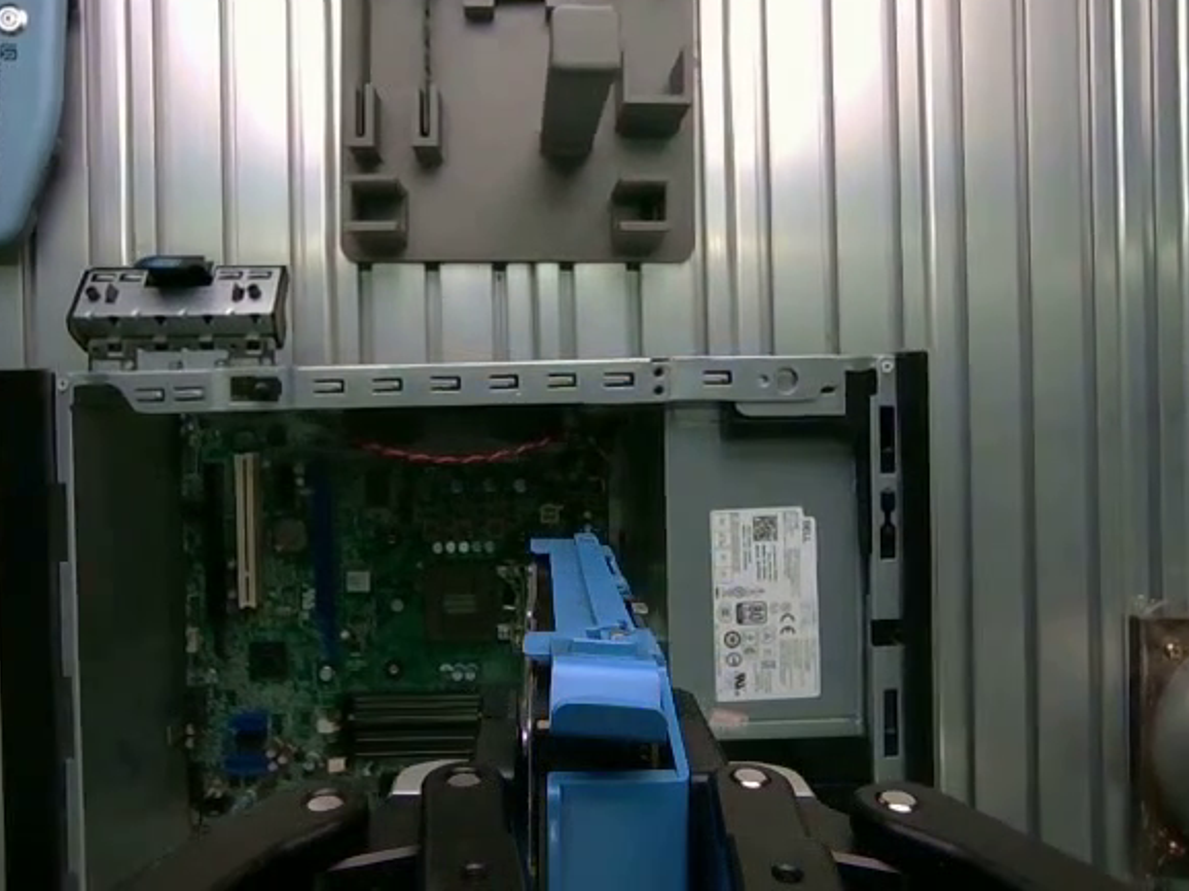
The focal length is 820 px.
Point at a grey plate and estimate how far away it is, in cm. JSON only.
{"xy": [502, 173], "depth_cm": 47.8}
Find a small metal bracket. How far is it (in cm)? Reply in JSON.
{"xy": [177, 307], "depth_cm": 34.7}
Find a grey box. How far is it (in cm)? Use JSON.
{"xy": [696, 523], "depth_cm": 32.8}
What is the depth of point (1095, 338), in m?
0.495
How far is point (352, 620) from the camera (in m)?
0.464
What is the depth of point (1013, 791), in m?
0.494
